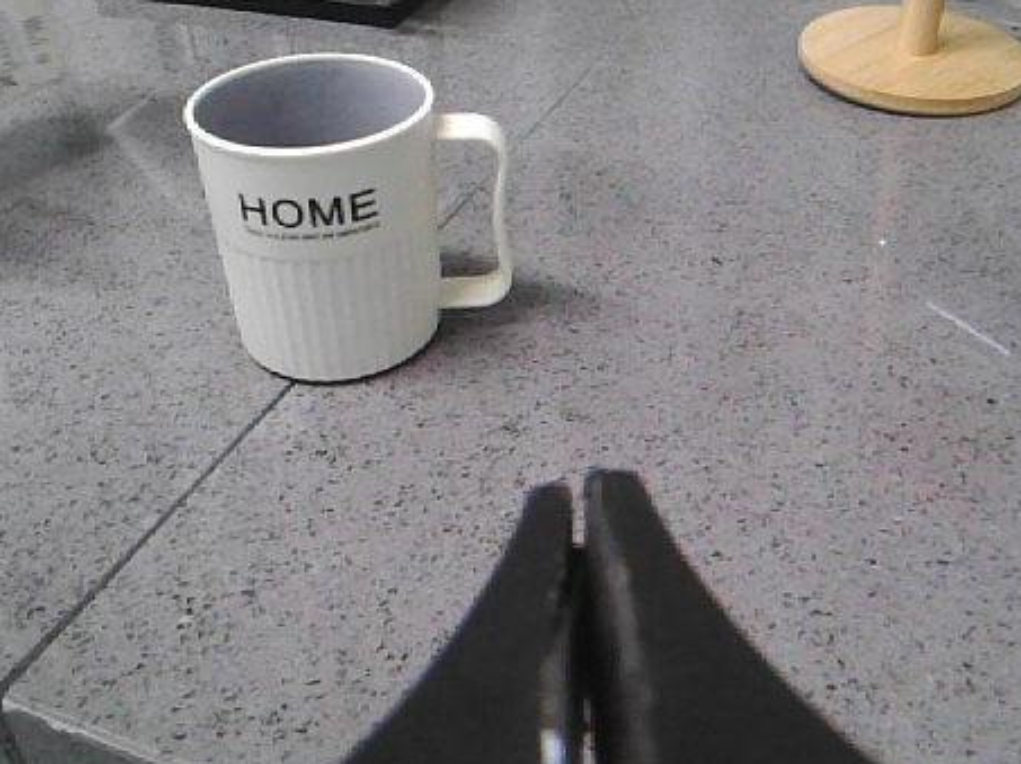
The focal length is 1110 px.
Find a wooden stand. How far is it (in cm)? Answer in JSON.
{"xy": [916, 57], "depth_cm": 62.0}
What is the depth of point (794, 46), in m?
0.668
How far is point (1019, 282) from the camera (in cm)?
45.4
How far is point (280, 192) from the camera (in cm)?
35.3
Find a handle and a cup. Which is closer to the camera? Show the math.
Handle: at (478, 289), depth ≈ 42.4 cm
Cup: at (298, 181), depth ≈ 35.1 cm
Comparison: 35.1 < 42.4
Answer: cup
